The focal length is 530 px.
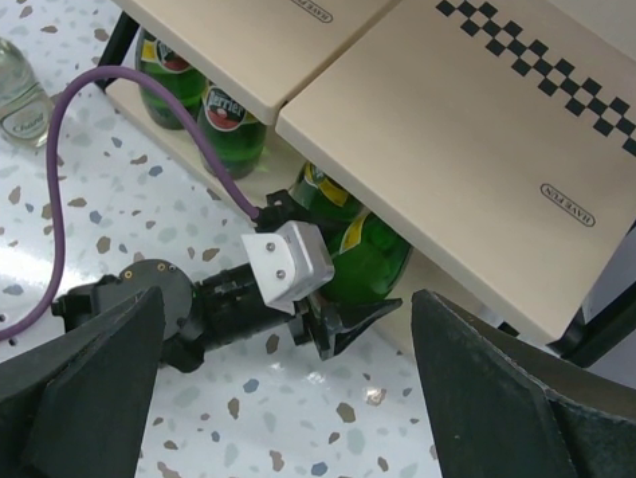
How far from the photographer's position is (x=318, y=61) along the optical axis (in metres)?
0.373

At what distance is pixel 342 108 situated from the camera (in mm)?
362

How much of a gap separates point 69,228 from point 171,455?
253 mm

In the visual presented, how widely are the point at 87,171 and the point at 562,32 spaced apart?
475 mm

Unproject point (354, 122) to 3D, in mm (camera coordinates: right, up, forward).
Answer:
(25, 79, 359)

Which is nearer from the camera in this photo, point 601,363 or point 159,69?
point 159,69

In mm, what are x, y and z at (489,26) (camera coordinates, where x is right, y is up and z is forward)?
(132, 164, 410)

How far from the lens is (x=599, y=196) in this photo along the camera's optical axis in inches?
14.59

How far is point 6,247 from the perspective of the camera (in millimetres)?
524

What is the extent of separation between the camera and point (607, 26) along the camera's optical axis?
0.540 ft

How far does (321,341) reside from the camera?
42.6 centimetres

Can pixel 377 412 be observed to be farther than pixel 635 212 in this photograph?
Yes

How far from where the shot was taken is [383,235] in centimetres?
42.0

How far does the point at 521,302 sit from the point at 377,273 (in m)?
0.125

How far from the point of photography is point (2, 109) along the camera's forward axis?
19.04 inches

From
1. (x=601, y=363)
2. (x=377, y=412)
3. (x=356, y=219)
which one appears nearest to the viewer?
(x=356, y=219)

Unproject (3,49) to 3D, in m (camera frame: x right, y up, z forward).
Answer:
(-0.283, 0.171, 0.454)

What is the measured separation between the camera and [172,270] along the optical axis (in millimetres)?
340

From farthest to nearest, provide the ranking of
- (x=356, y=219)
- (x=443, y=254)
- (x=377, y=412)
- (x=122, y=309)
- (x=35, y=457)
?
(x=377, y=412) → (x=356, y=219) → (x=443, y=254) → (x=122, y=309) → (x=35, y=457)

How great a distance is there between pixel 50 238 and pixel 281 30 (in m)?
0.332

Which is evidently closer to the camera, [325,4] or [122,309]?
[122,309]

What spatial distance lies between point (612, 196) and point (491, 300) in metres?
0.120

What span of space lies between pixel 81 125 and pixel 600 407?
61.6 cm
